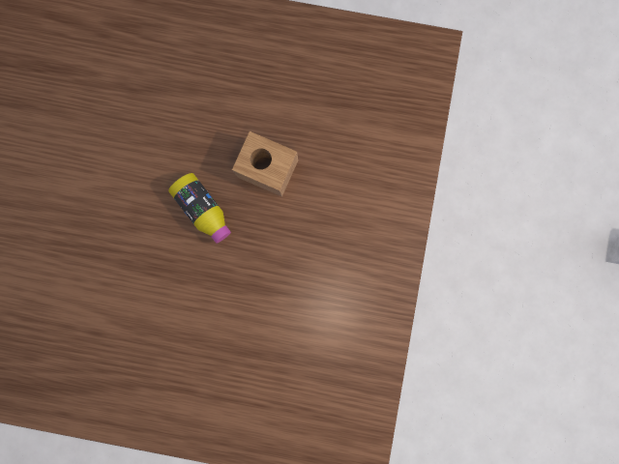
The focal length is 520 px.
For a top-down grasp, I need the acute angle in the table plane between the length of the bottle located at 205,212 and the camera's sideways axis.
52°
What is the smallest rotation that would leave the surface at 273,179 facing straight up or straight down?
0°
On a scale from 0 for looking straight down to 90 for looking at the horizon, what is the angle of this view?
4°
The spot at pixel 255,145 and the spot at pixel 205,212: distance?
13.2 centimeters
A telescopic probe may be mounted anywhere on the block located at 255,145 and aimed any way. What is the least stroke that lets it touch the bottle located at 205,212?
5.3 centimeters
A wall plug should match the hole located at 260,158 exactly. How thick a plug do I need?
3.4 centimeters
